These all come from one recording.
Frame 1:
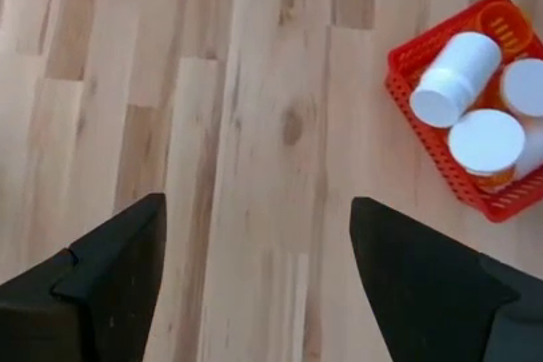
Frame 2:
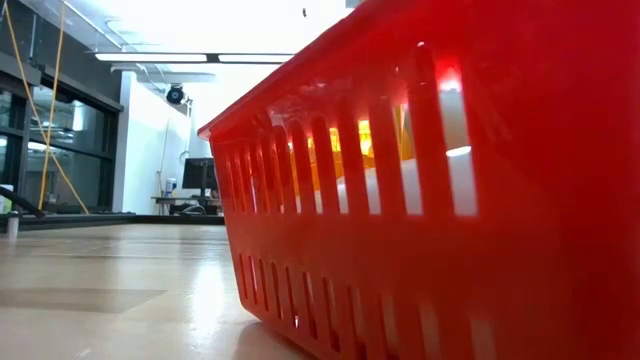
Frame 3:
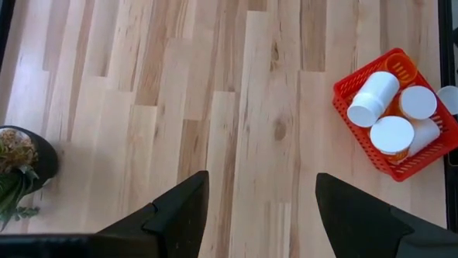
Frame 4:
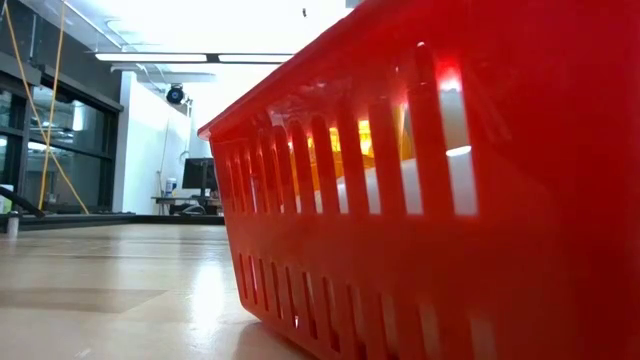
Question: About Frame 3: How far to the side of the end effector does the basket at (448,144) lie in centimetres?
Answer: right: 26.1

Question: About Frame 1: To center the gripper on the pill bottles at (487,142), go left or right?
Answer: right

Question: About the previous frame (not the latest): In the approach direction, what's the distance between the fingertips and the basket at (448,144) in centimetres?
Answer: 21.4

